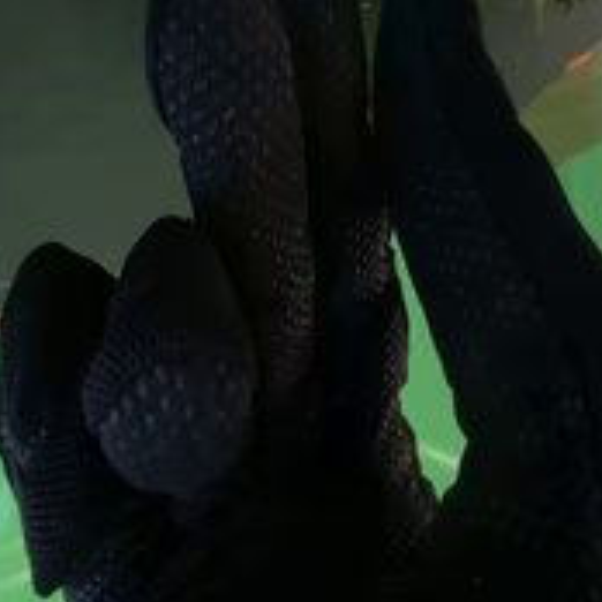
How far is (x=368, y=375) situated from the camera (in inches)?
3.58

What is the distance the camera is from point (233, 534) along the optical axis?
7.6 cm

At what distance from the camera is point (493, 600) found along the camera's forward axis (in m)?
0.06

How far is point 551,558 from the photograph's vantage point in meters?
0.06
